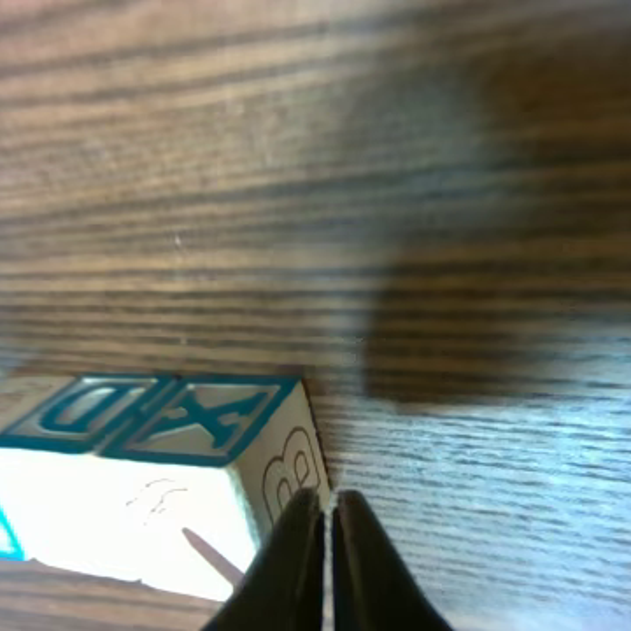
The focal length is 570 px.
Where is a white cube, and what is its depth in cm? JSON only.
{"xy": [116, 475], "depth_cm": 10.1}
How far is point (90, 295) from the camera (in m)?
0.126
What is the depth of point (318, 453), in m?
0.118
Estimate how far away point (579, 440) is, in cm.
9.8
